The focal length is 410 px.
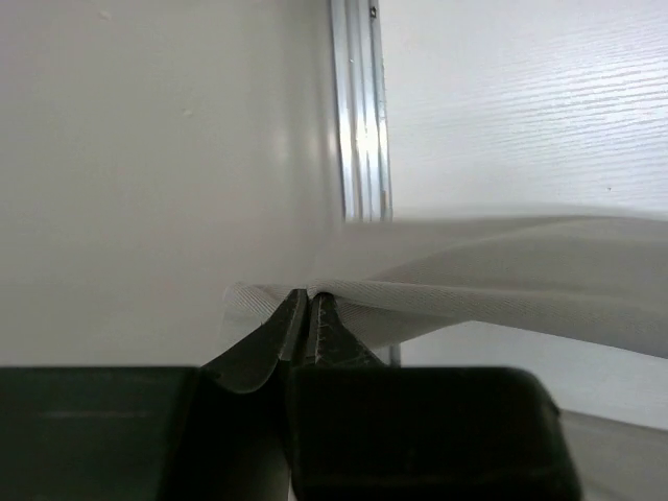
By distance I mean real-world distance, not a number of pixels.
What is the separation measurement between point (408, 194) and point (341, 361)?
0.871ft

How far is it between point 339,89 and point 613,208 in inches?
8.89

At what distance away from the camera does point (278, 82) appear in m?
0.313

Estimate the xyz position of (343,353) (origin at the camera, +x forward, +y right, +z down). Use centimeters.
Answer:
(8.8, 0.4, 2.1)

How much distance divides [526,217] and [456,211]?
49 millimetres

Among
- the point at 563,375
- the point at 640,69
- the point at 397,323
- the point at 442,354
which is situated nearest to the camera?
the point at 397,323

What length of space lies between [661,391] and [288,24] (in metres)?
0.377

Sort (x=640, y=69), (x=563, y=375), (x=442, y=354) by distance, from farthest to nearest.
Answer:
1. (x=442, y=354)
2. (x=563, y=375)
3. (x=640, y=69)

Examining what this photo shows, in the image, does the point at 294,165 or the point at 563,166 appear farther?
the point at 294,165

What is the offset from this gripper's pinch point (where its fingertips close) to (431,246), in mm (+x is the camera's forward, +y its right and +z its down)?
(165, 86, -23)

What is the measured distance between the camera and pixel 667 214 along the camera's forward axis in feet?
0.834

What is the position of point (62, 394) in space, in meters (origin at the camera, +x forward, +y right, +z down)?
(0.033, -0.022, 0.011)

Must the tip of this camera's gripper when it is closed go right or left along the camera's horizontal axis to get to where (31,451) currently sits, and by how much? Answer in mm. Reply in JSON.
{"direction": "left", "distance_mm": 17}

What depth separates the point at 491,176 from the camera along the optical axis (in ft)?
0.983

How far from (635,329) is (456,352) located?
12.3cm

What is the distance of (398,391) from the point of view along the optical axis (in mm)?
33

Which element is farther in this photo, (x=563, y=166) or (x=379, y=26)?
(x=379, y=26)

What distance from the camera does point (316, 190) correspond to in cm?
35.5

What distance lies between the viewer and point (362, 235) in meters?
0.347

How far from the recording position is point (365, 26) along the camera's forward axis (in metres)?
0.330

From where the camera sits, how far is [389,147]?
1.094 feet

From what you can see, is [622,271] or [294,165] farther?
[294,165]

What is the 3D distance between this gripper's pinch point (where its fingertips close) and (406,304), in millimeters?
62

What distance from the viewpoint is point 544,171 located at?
0.928 feet

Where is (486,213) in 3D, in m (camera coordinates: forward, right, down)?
(0.305, 0.120, -0.031)

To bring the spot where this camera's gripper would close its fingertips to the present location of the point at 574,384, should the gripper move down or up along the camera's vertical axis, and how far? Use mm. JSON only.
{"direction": "down", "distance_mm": 78}

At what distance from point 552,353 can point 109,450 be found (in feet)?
1.082
